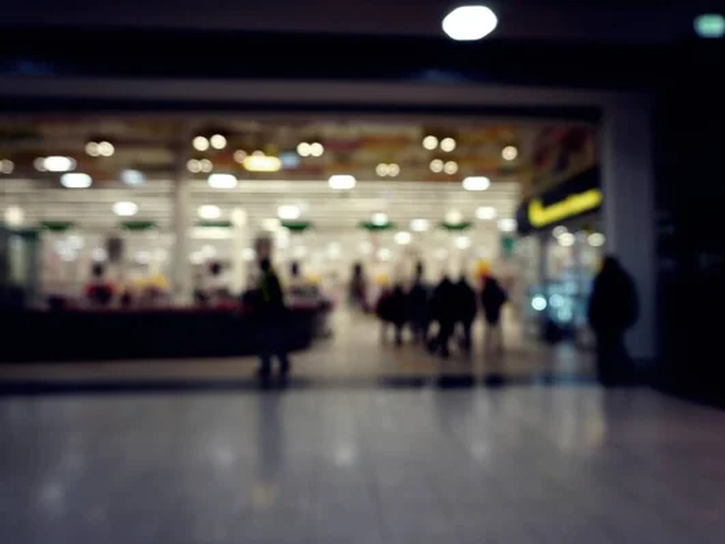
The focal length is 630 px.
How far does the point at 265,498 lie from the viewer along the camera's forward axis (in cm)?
361

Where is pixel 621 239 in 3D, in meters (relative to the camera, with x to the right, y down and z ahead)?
(3.59, -0.44, 8.75)

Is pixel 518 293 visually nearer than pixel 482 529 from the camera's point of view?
No

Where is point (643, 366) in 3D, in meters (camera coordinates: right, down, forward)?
(3.82, 1.29, 8.58)

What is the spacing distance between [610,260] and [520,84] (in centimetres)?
238

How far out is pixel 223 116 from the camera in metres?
8.99

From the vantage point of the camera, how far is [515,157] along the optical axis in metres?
15.6

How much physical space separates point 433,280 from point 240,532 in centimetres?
2289

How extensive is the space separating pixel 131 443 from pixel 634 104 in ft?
25.5

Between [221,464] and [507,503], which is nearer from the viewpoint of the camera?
[507,503]

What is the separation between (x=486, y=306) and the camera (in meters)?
11.4

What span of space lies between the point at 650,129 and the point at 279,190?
451 inches

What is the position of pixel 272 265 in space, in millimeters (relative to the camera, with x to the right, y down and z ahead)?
(-1197, -81, 8429)

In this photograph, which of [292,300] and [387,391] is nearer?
[387,391]

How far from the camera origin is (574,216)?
424 inches

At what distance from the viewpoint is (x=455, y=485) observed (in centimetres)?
382

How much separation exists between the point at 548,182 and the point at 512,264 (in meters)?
9.35

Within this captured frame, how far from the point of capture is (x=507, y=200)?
818 inches

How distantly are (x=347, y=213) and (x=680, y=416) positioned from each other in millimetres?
17174

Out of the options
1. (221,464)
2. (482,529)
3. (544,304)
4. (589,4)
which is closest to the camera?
(482,529)

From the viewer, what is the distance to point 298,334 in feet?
39.6

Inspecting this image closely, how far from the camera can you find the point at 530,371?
8.86 meters

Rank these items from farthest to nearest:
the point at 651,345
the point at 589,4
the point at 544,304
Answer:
the point at 544,304 → the point at 651,345 → the point at 589,4
